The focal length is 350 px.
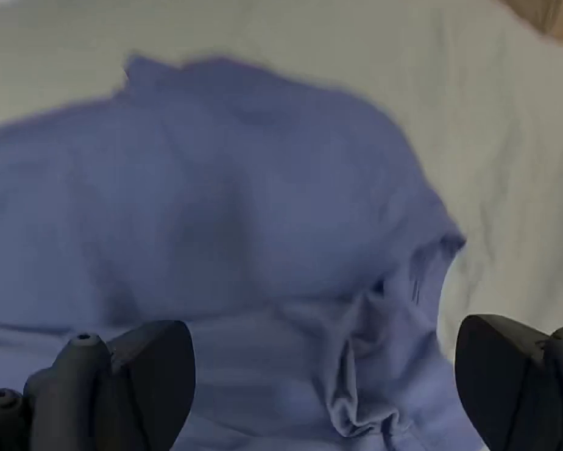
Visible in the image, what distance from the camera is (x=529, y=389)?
6.3cm

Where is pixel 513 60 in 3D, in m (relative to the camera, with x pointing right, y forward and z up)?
(0.248, 0.283, 0.170)

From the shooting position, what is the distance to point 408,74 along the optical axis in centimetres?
28.1

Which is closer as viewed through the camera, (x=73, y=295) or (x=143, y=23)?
(x=73, y=295)

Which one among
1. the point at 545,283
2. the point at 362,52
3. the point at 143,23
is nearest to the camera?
the point at 545,283

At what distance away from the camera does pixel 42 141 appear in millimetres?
291

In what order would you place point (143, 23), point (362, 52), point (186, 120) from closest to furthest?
1. point (186, 120)
2. point (362, 52)
3. point (143, 23)

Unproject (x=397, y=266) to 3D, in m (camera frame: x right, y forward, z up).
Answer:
(0.066, 0.193, -0.025)

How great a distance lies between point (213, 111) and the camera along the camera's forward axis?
0.853ft

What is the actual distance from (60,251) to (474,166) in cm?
30.7

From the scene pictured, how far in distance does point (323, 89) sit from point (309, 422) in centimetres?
23.9

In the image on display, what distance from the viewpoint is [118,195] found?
233 mm

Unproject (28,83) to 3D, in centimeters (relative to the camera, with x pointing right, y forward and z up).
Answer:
(-35.2, 36.8, 17.0)

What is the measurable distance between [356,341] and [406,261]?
0.180 feet

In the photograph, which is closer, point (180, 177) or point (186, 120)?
point (180, 177)

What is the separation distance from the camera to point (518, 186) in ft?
0.689

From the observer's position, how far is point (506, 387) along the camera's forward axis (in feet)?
0.241

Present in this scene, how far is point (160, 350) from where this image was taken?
0.096 m

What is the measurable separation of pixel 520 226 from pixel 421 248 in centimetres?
7.6

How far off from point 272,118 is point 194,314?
0.149 metres

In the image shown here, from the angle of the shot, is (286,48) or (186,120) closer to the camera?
(186,120)

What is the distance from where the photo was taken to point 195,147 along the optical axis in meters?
0.241

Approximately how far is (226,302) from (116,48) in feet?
1.177
